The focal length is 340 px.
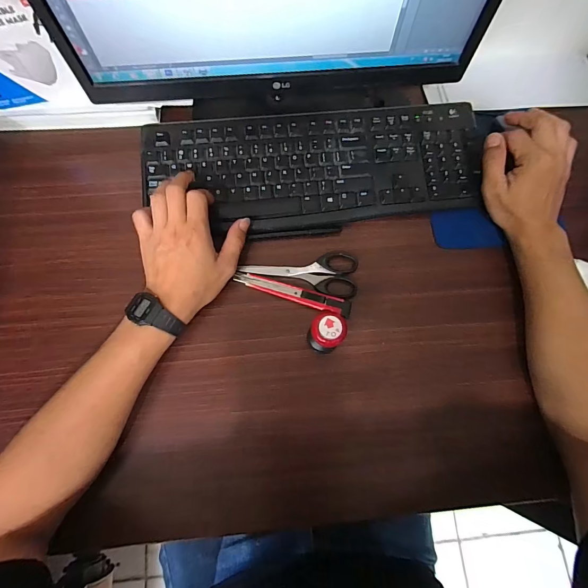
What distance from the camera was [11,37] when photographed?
0.35m

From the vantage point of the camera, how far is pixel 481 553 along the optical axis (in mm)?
1024

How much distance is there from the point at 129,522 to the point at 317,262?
39.7cm

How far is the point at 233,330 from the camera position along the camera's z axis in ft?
1.33

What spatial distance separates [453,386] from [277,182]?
1.085ft

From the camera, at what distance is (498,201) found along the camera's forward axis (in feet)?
1.34

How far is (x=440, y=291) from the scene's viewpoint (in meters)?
0.42

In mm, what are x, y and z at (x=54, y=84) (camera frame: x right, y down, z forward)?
(-288, -252, 411)

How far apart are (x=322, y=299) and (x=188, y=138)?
0.881ft

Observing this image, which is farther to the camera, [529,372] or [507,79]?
[507,79]

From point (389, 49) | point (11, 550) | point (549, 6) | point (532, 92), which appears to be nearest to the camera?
point (11, 550)

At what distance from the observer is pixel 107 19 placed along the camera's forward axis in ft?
1.06

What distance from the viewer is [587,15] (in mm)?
479

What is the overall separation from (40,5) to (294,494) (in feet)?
1.96

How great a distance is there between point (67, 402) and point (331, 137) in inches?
16.70

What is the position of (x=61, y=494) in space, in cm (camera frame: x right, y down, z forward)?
(-21.2, 18.3, 31.1)

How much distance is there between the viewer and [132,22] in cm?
33.1

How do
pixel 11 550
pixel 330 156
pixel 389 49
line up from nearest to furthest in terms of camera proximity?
pixel 11 550
pixel 389 49
pixel 330 156

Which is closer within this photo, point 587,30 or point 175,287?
point 175,287

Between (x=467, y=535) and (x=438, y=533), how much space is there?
0.288ft

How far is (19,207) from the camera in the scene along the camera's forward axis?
0.45 metres

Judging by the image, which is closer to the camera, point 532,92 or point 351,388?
point 351,388

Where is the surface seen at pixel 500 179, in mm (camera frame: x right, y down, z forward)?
(240, -134, 398)
